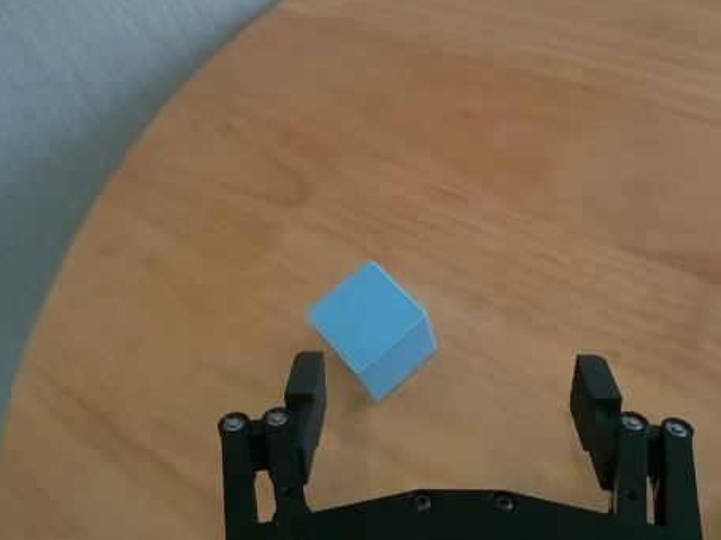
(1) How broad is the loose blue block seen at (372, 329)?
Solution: 3.1 cm
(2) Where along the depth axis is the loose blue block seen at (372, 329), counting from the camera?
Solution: 20.6 cm
